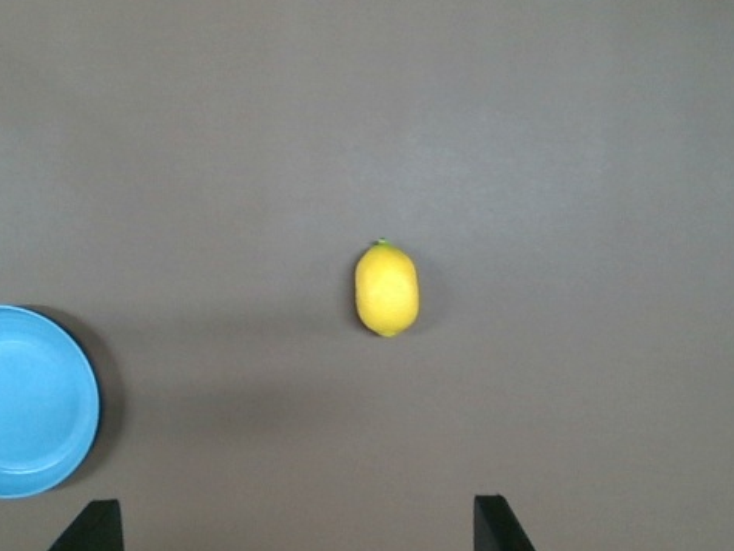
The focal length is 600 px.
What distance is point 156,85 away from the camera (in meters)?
0.59

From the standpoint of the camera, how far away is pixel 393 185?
0.60 m

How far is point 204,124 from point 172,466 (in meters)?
0.36

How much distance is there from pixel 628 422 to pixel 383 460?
25.5 centimetres

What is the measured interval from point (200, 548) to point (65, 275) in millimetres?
322

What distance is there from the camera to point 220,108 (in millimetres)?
594

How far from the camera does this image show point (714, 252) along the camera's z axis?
614 mm

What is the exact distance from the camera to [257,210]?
0.60m

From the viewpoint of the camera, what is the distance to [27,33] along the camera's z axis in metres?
0.58

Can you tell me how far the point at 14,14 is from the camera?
583 mm

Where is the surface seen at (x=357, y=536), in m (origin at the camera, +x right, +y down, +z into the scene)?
(-0.010, 0.277, 0.626)

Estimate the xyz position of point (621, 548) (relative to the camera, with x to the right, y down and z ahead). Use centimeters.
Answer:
(26.8, 28.8, 63.2)

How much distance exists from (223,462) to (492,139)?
43.1 centimetres

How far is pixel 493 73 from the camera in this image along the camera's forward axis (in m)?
0.60

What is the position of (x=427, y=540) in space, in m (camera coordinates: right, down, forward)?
(0.063, 0.281, 0.627)

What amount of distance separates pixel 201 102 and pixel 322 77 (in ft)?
0.40

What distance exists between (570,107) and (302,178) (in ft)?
0.90

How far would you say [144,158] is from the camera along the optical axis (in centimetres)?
59.5
